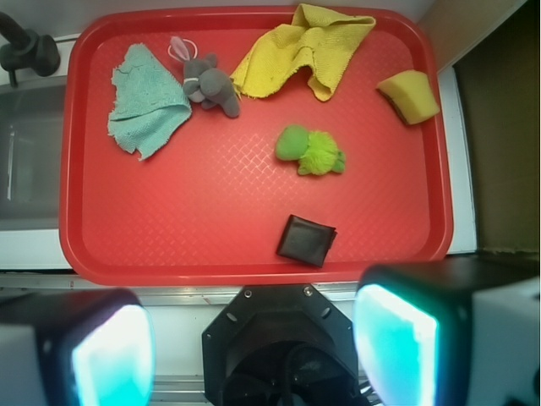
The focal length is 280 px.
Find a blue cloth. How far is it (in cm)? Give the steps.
Location: (145, 101)
Opposite edges: (108, 131), (171, 73)
Span in pixels = sqrt((171 - 108)^2 + (131 - 73)^2) = 86 px
Real span: about 9.4 cm
Distance = focal length * real span / span in pixels = 280 * 9.4 / 86 = 30.6 cm
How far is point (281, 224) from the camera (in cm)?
29.0
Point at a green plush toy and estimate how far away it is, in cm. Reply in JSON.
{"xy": [312, 152], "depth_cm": 26.8}
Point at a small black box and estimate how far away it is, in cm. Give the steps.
Location: (306, 241)
Opposite edges: (282, 234), (329, 249)
Span in pixels = sqrt((329 - 282)^2 + (249 - 234)^2) = 49 px
Real span: about 4.8 cm
Distance = focal length * real span / span in pixels = 280 * 4.8 / 49 = 27.4 cm
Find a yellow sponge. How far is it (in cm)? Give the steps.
Location: (407, 95)
Opposite edges: (398, 74), (421, 122)
Span in pixels = sqrt((421 - 398)^2 + (122 - 74)^2) = 53 px
Real span: about 5.5 cm
Distance = focal length * real span / span in pixels = 280 * 5.5 / 53 = 29.1 cm
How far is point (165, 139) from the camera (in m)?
0.295
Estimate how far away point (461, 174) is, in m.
0.308
